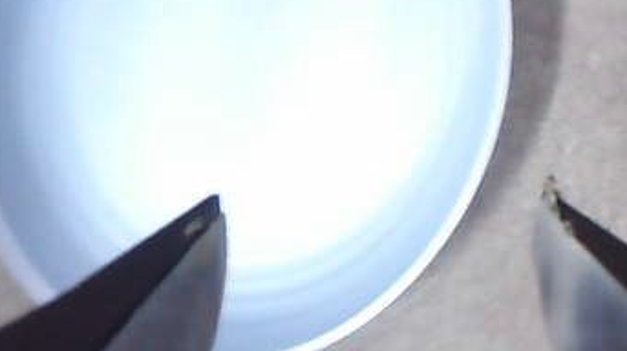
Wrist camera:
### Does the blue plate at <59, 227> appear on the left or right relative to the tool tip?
left

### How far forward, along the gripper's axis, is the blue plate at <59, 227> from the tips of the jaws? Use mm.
approximately 155 mm

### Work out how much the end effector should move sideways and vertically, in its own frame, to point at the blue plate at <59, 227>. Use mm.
left 119 mm, down 95 mm

